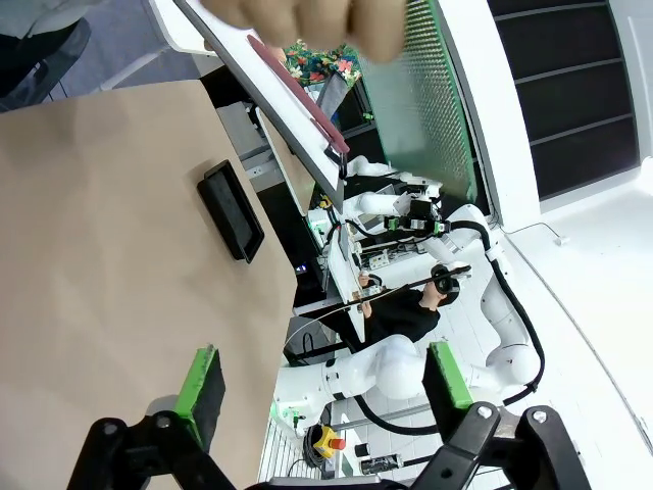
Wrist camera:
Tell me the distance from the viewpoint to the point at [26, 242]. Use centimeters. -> 26.7
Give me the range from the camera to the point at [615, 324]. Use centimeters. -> 262.3
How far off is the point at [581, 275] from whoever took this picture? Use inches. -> 132.2
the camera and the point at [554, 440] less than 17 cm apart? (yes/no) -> Yes
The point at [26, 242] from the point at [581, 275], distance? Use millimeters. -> 4361
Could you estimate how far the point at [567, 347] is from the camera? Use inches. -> 107.7
